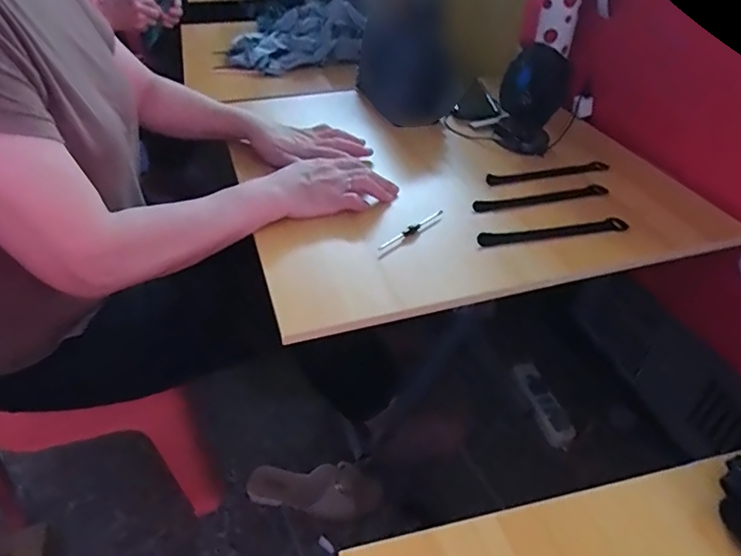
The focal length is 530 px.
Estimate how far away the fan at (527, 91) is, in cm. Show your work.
Edges: (549, 46), (510, 150)
Actual size ~ 17.4 cm
Size in pixels = sqrt((549 - 510)**2 + (150 - 46)**2) = 111 px
Distance = focal length * actual size / size in pixels = 530 * 17.4 / 111 = 83.1 cm
